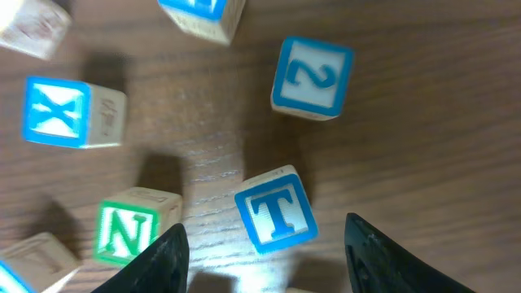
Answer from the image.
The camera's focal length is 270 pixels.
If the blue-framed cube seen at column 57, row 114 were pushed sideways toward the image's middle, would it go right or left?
right
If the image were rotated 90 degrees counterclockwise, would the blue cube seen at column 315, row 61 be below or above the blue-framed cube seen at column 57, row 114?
above
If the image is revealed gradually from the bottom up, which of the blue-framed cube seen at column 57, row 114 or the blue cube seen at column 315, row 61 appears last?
the blue cube
